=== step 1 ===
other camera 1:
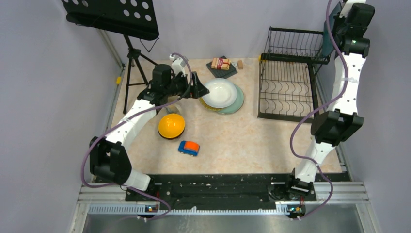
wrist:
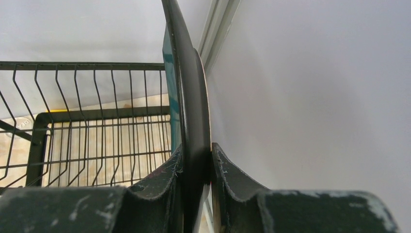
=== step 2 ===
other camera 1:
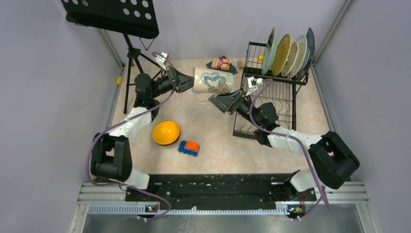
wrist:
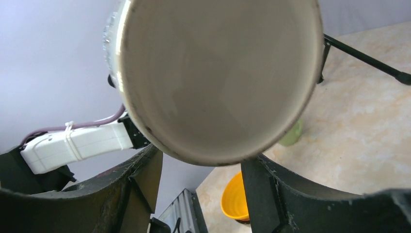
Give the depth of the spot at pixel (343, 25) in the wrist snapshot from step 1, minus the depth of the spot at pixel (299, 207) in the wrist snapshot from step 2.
12.8 centimeters.
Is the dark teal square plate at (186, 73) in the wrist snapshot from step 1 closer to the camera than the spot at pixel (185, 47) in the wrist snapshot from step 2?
Nope.
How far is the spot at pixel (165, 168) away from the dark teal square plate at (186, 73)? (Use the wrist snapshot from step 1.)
About 4.7 centimeters.
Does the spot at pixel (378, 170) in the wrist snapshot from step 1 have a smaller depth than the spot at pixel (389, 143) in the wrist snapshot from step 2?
Yep.
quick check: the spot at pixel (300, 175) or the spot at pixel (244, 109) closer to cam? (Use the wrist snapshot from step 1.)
The spot at pixel (300, 175).
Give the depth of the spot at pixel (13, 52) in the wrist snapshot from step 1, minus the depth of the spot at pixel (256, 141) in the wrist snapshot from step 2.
24.8 centimeters.
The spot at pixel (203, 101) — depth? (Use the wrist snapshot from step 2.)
About 7.0 centimeters.
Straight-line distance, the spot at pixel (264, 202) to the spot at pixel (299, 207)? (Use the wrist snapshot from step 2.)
About 3.5 centimeters.
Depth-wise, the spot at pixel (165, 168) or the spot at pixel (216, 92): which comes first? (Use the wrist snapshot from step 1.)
The spot at pixel (165, 168).
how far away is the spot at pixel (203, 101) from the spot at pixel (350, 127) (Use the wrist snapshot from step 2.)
About 45.6 centimeters.
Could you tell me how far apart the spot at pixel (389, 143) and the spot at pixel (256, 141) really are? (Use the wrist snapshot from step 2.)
About 38.5 centimeters.
